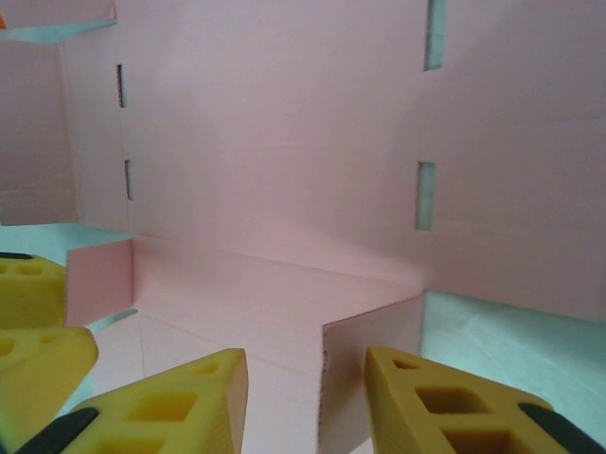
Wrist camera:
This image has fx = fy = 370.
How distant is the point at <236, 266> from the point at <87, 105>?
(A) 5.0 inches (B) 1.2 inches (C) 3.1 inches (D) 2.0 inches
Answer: (A)
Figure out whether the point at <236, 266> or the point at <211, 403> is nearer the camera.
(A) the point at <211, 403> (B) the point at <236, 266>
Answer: (A)
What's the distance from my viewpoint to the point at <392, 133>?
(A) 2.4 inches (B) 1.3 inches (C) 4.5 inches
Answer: (C)
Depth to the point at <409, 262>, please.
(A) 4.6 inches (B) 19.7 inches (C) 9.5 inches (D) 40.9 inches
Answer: (A)
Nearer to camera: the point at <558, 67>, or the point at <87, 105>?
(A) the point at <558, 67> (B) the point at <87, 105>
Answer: (A)
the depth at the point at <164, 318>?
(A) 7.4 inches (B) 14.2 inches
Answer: (A)
